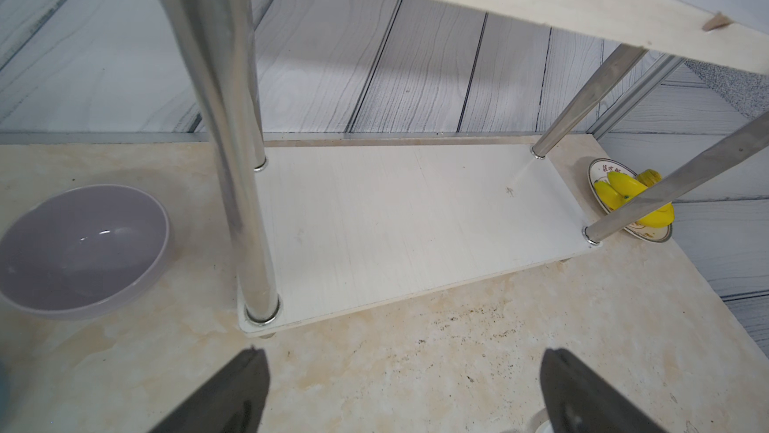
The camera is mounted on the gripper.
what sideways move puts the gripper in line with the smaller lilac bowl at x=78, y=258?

Estimate: 296 millimeters left.

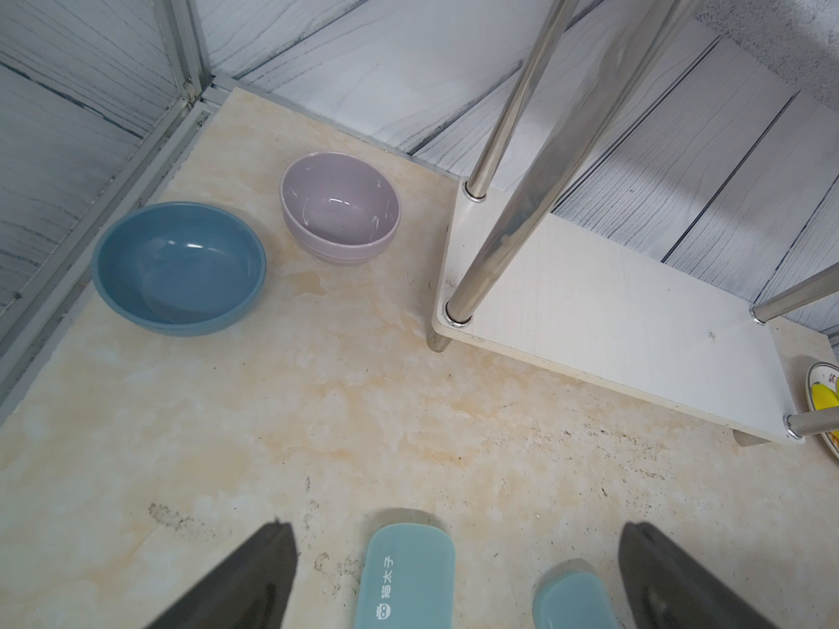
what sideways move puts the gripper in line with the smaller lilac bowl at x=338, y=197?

Estimate: 118 millimeters left.

